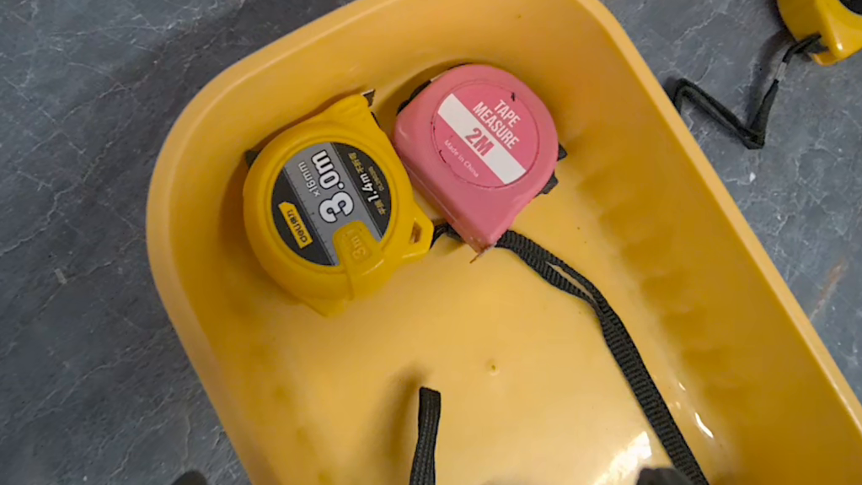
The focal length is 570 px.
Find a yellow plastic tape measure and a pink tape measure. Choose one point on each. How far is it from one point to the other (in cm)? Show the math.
Yellow plastic tape measure: at (335, 222), depth ≈ 19.1 cm
Pink tape measure: at (475, 131), depth ≈ 21.7 cm
Offset across the image ≈ 5.9 cm
Depth offset = 21.7 − 19.1 = 2.6 cm
Total distance = √(offset across the image² + depth offset²) = √(5.9² + 2.6²) = 6.4 cm
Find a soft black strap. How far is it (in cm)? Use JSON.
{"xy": [559, 275], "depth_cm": 23.2}
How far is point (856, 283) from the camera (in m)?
0.267
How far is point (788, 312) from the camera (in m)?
0.180
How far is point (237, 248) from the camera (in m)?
0.209
